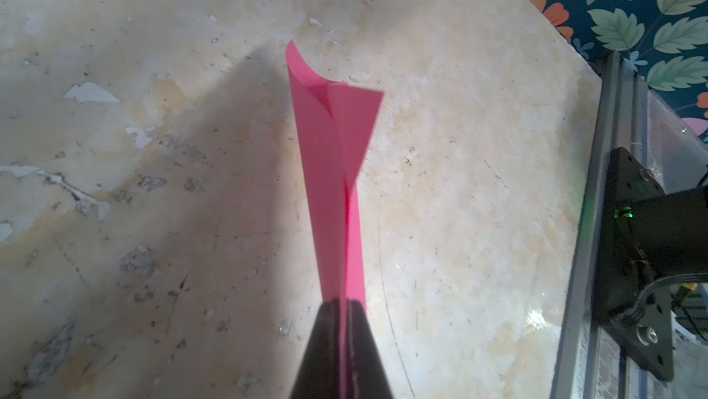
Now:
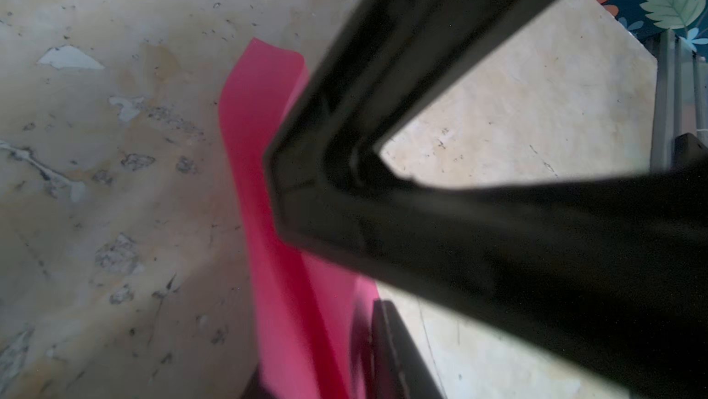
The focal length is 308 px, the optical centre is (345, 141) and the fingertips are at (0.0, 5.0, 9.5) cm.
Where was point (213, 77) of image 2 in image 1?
[213, 106]
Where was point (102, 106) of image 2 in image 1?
[120, 135]
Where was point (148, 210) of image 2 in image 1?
[162, 223]
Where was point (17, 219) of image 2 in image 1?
[56, 233]
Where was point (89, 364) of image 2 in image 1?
[120, 349]
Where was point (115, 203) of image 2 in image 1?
[135, 218]
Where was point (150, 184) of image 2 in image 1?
[163, 202]
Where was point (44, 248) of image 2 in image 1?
[79, 257]
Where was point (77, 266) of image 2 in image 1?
[106, 271]
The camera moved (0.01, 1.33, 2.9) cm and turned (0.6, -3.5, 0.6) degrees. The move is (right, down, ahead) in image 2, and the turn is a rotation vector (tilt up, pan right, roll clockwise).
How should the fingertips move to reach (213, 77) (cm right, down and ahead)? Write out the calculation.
Match in image 1: (213, 106)
Lens distortion: small
Without the rotation = (213, 106) rotated by (-0.6, 3.5, -0.6) degrees = (235, 111)
Parallax in y = 111 - 77 = 34 px
Pixels from centre = 111 - 141 = -30 px
Depth = (focal length * move down - pixels from centre * move ahead) / parallax = (308 * 1.33 - (-30) * 2.9) / 34 = (409.64 - (-87)) / 34 = 496.64 / 34 = 14.6 cm
Right of the camera: about -6.2 cm
Down from the camera: about -2.8 cm
Offset = (right, down, depth) - fingertips = (-6.2, -2.8, 14.6) - (0.0, 5.0, 9.5) = (-6.2, -7.8, 5.1) cm
Between the fingers? no
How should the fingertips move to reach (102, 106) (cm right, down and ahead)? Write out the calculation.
Match in image 1: (120, 135)
Lens distortion: small
Without the rotation = (120, 135) rotated by (-0.6, 3.5, -0.6) degrees = (148, 141)
Parallax in x = 148 - 102 = 46 px
Pixels from centre = 148 - 345 = -197 px
Depth = (focal length * move right - pixels from centre * move ahead) / parallax = (308 * 0.01 - (-197) * 2.9) / 46 = (3.08 - (-571.3)) / 46 = 574.38 / 46 = 12.5 cm
Right of the camera = (x - centre x) * depth / focal length = (102 - 345) * 12.5 / 308 = -9.9 cm
Down from the camera = (y - centre y) * depth / focal length = (106 - 141) * 12.5 / 308 = -1.4 cm
Offset = (right, down, depth) - fingertips = (-9.9, -1.4, 12.5) - (0.0, 5.0, 9.5) = (-9.9, -6.4, 3.0) cm
Between the fingers? no
